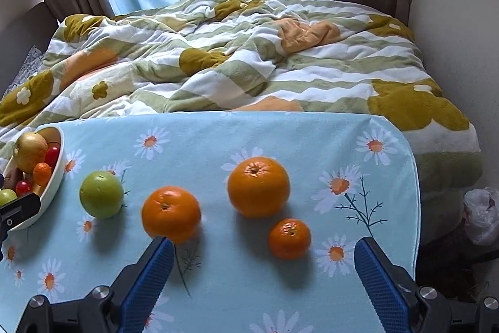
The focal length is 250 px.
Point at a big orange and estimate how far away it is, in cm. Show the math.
Position in the image: (257, 184)
Opposite edges: (228, 194), (289, 180)
Size in pixels = sqrt((289 - 228)**2 + (194 - 180)**2) = 63 px
Actual size ~ 5.6 cm
Distance from the camera = focal length * actual size / size in pixels = 250 * 5.6 / 63 = 22.2 cm
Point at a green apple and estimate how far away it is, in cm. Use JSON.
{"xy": [100, 191], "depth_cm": 22.8}
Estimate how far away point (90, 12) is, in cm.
104.1
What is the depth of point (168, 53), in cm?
70.1
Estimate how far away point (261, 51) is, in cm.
65.5
